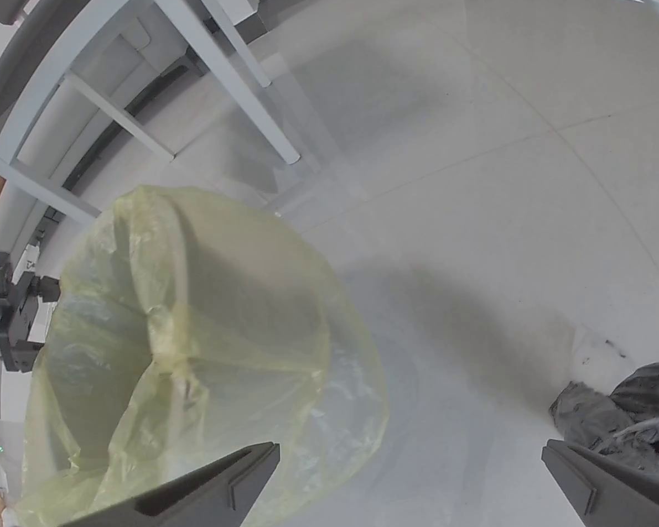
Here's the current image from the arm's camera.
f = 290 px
Depth to the spot at (539, 169), please.
Answer: Approx. 30.6 cm
i need the depth for the spot at (632, 321)
Answer: Approx. 18.7 cm
In this picture, how far from the camera is the spot at (427, 458)?
Answer: Approx. 23.9 cm
